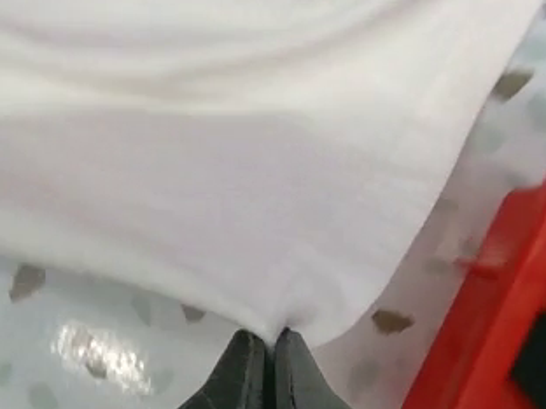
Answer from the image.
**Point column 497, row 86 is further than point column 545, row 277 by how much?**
about 8.0 cm

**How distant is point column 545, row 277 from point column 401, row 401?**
about 10.5 cm

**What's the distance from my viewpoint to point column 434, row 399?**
about 27.1 cm

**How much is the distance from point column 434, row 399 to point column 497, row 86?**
about 14.3 cm

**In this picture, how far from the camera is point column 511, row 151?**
about 31.5 cm

